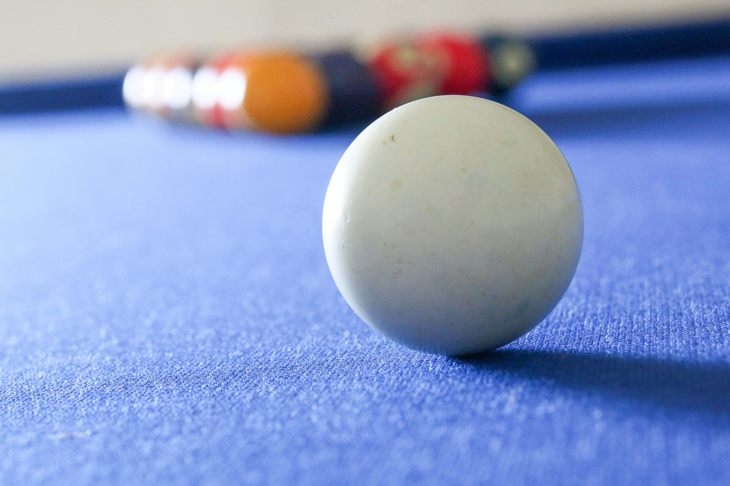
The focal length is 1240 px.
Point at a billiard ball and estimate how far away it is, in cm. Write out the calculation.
Position in the image: (453, 224)
Endpoints: (324, 207), (580, 242)
Apparent size = sqrt((580 - 324)^2 + (242 - 207)^2) = 258 px
Real size: about 5.7 cm
Distance = focal length * real size / apparent size = 1240 * 5.7 / 258 = 27.4 cm
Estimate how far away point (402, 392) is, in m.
0.273
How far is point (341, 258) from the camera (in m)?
0.280
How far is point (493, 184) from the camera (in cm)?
26.8
